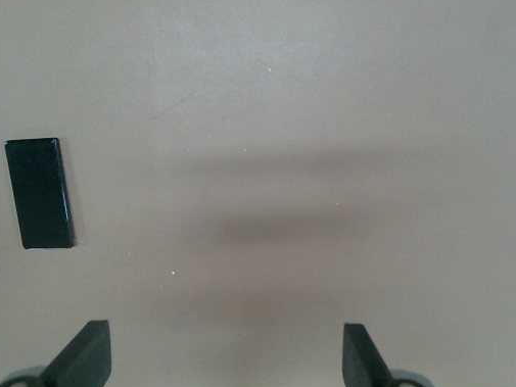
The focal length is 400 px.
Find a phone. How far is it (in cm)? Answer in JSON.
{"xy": [35, 161], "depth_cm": 54.1}
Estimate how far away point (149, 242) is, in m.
0.568
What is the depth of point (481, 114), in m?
0.519
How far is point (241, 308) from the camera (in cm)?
58.9
